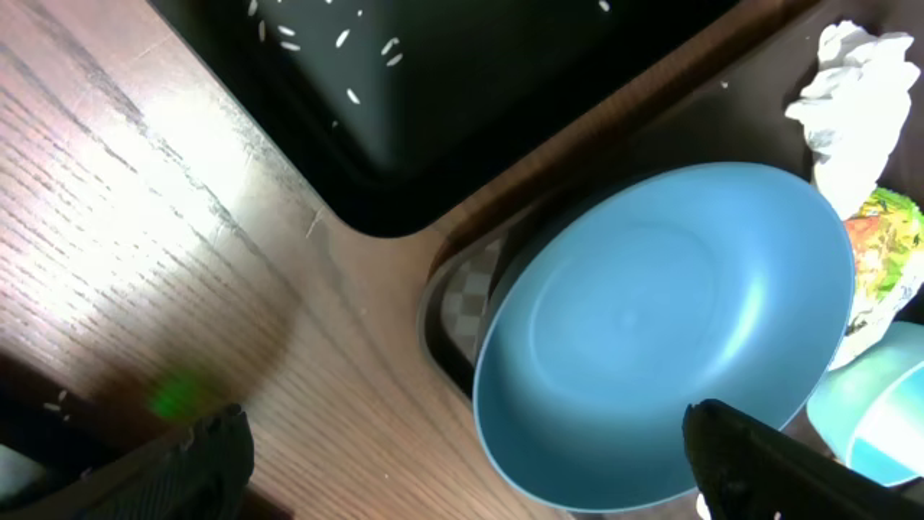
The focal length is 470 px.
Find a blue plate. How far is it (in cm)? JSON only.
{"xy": [674, 305], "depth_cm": 27.1}
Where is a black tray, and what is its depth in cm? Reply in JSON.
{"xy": [524, 59], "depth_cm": 20.0}
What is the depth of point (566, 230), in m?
0.19
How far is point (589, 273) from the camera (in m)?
0.25
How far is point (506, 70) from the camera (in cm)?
20.0
